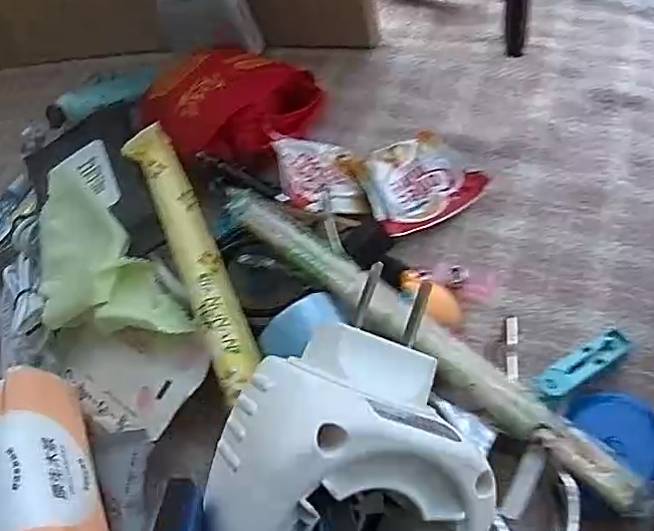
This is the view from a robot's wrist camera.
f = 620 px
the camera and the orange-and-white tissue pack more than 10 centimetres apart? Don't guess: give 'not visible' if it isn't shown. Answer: yes
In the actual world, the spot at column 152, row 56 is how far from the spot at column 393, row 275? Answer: around 32.1 centimetres
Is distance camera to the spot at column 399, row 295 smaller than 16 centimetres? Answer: no
